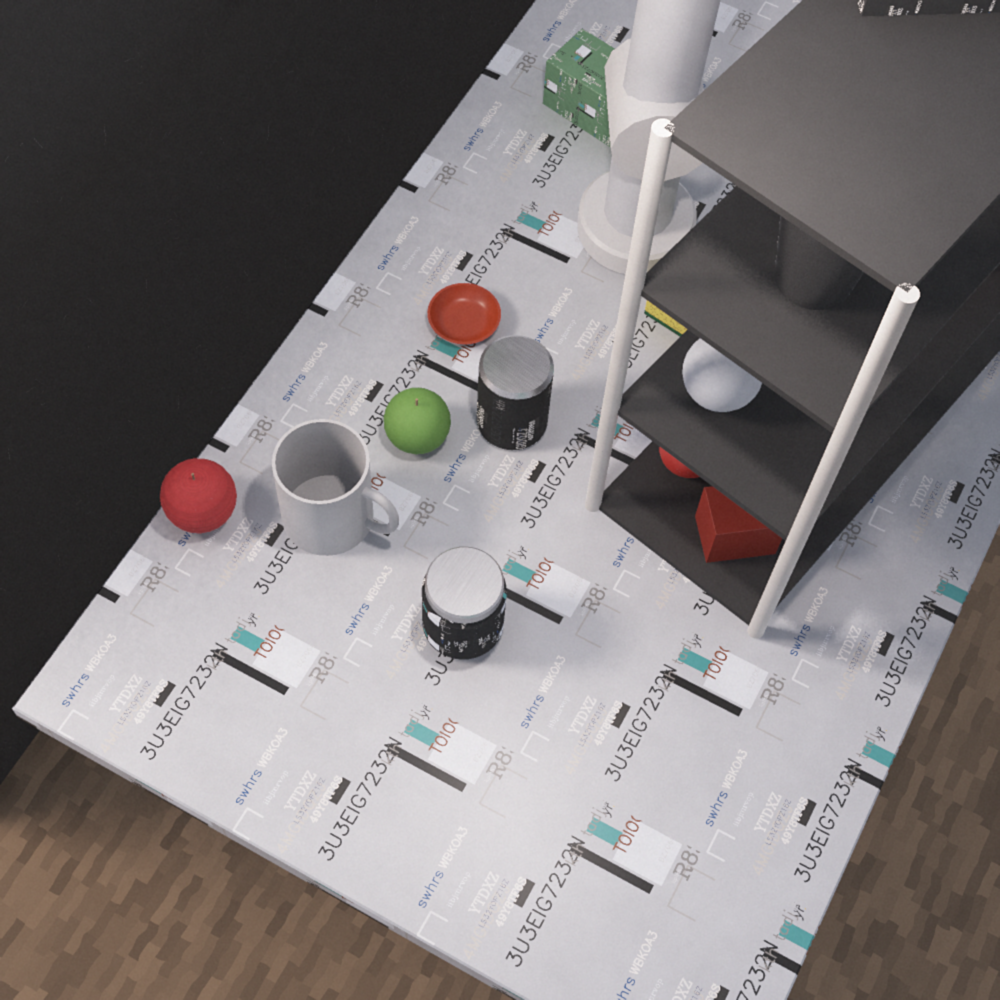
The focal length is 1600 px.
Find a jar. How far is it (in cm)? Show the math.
Pixel: (463, 603)
Edge pixels: (422, 603), (505, 603)
Size in pixels = 505 - 422 = 83 px
Physical size: about 7.7 cm
Depth = focal length * physical size / size in pixels = 1600 * 7.7 / 83 = 148.4 cm
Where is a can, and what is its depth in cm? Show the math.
Pixel: (514, 392)
Edge pixels: (478, 389), (550, 396)
Size in pixels = sqrt((550 - 478)^2 + (396 - 389)^2) = 72 px
Physical size: about 7.1 cm
Depth = focal length * physical size / size in pixels = 1600 * 7.1 / 72 = 157.8 cm
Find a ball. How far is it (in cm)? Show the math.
Pixel: (717, 379)
Edge pixels: (684, 360), (746, 404)
Size in pixels = sqrt((746 - 684)^2 + (404 - 360)^2) = 76 px
Physical size: about 6.7 cm
Depth = focal length * physical size / size in pixels = 1600 * 6.7 / 76 = 141.1 cm
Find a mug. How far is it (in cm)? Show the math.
Pixel: (324, 475)
Edge pixels: (301, 424), (352, 548)
Size in pixels = sqrt((352 - 301)^2 + (548 - 424)^2) = 134 px
Physical size: about 13.5 cm
Depth = focal length * physical size / size in pixels = 1600 * 13.5 / 134 = 161.2 cm
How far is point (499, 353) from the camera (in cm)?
157.0
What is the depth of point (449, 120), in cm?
184.8
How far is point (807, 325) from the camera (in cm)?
126.9
